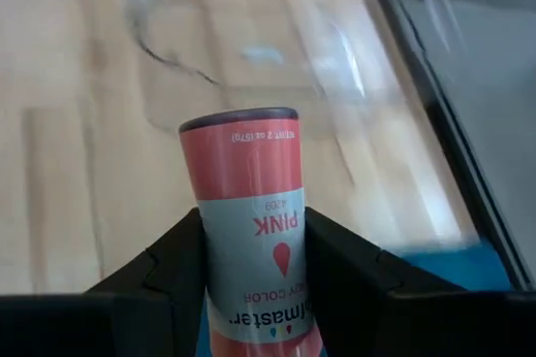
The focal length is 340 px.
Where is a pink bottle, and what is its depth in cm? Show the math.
Pixel: (242, 143)
Edge pixels: (206, 240), (303, 230)
Apparent size = sqrt((303 - 206)^2 + (240 - 230)^2) = 98 px
True size: about 2.5 cm
Distance from the camera = focal length * true size / apparent size = 340 * 2.5 / 98 = 8.7 cm
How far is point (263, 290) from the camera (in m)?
0.08
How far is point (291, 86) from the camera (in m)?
0.34
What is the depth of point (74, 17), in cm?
29.7
